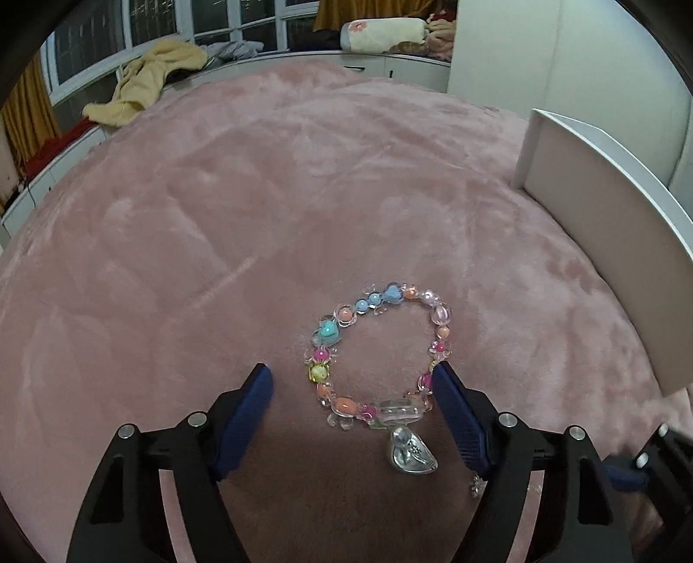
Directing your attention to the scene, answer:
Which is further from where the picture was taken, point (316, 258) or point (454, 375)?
point (316, 258)

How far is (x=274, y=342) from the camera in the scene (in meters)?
0.122

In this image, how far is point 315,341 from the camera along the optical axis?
0.124 metres

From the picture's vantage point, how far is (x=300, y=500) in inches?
3.37

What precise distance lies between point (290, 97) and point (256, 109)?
0.074 meters

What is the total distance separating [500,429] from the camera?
6.6cm

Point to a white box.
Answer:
(606,242)

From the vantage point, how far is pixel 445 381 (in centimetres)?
9.8

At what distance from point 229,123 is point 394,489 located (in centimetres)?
38.2

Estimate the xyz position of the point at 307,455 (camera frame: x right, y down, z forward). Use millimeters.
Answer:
(-18, 66, 97)

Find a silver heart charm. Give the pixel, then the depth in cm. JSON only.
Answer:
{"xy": [409, 449], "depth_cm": 9.9}

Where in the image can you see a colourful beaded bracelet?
(376, 351)

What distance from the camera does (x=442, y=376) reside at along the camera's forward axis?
101 millimetres

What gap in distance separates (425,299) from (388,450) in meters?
0.079

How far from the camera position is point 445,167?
21.7cm

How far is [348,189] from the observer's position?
187 mm

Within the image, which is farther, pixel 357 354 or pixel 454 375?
pixel 357 354

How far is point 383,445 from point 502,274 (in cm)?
12.5

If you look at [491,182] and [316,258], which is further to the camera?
[491,182]

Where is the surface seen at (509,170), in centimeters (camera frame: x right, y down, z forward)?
(18.5, -14.7, 24.0)
